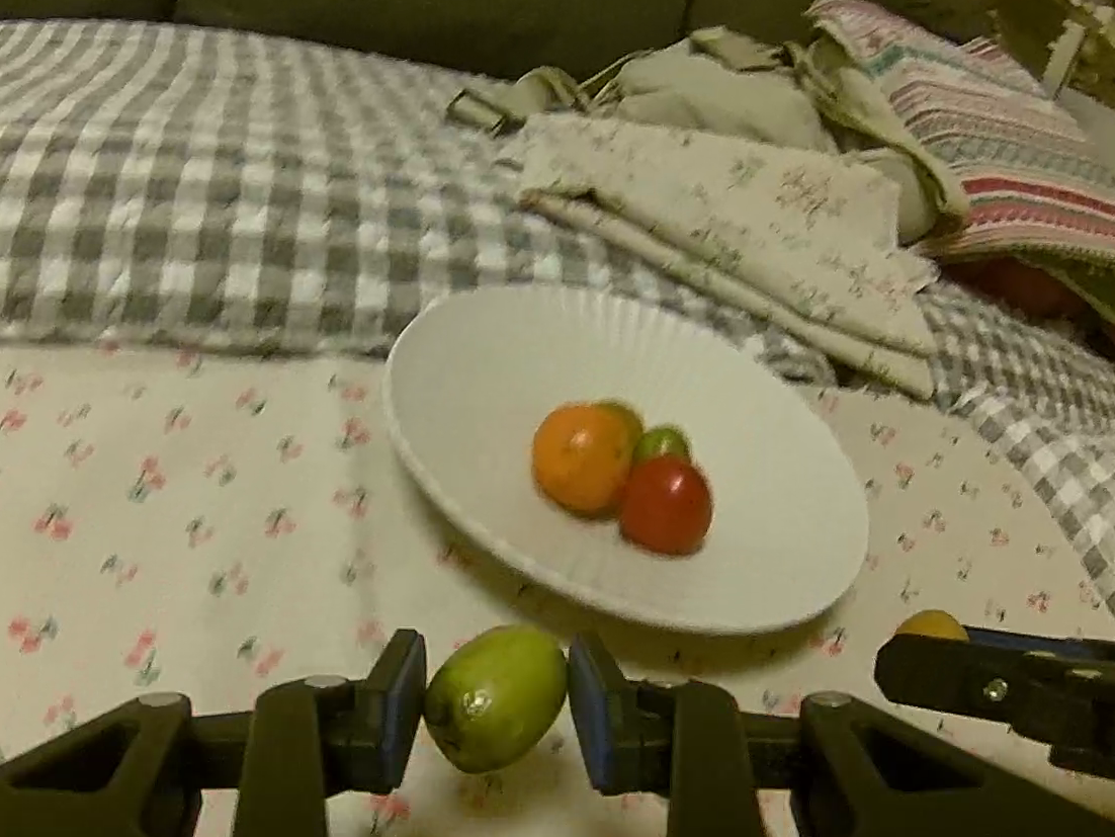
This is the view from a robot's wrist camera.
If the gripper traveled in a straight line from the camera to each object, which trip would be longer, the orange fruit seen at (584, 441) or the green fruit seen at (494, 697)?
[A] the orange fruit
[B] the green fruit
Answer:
[A]
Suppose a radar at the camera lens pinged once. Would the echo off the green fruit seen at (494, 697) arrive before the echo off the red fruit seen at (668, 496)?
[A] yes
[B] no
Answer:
[A]
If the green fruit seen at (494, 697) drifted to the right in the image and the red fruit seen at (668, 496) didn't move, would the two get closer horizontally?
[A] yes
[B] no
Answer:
[A]
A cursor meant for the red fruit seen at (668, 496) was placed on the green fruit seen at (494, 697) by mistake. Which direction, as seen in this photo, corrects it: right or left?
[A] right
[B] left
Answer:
[A]
